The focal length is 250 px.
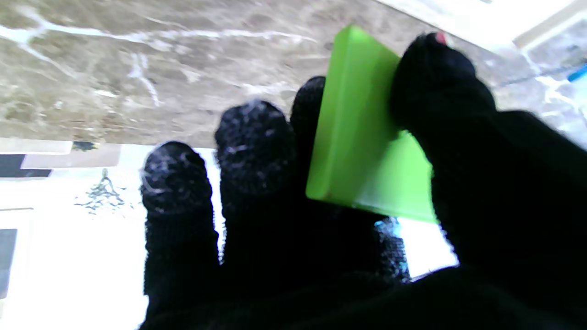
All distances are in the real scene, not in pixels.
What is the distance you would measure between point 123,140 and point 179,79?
15.9 centimetres

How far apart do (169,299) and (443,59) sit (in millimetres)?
111

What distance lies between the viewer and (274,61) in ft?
0.684

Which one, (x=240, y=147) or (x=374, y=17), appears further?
(x=374, y=17)

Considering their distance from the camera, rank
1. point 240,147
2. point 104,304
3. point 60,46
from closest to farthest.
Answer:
point 240,147, point 60,46, point 104,304

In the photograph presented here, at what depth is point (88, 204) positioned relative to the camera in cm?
29.1

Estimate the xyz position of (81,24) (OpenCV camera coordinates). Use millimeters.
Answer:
(-139, -90, 161)

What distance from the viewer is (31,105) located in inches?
9.14

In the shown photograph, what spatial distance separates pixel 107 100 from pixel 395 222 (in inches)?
10.79

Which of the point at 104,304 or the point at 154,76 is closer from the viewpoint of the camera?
the point at 154,76

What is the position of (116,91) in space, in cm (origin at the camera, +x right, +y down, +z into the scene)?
(-16.5, -6.5, 22.9)

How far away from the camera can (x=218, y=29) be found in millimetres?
175

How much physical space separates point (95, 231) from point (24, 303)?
8.4 cm

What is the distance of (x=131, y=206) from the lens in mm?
305

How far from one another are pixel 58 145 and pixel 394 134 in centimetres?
39.2

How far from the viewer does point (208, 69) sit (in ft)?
0.694

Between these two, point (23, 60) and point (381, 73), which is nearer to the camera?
point (381, 73)

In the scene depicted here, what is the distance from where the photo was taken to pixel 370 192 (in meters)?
0.086

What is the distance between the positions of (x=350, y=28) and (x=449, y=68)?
33 millimetres

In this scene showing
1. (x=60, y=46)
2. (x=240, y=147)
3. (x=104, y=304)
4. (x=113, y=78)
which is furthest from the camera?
(x=104, y=304)

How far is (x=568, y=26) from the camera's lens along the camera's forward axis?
0.191 meters

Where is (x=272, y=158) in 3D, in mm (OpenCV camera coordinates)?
(-7, -1, 75)

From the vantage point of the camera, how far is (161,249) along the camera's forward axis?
3.48 inches
